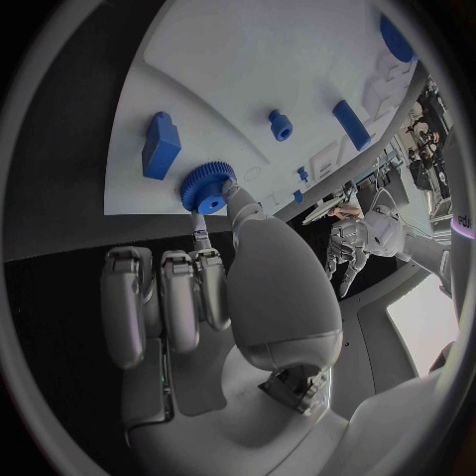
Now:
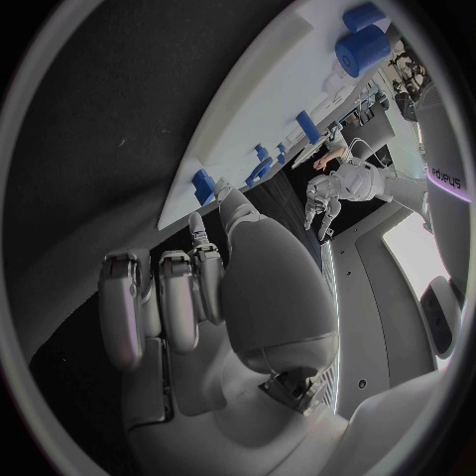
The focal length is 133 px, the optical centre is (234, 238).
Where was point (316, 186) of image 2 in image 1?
[342, 231]
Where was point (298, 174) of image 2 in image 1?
[308, 233]
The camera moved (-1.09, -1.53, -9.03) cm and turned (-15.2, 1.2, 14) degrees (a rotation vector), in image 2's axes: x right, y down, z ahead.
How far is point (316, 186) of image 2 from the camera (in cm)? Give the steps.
Same point in image 1: (342, 231)
Lens distortion: too large to triangulate
Estimated depth ~ 32.0 cm
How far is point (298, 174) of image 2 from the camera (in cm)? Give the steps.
Same point in image 1: (308, 233)
Lens distortion: too large to triangulate
Estimated depth ~ 268.5 cm
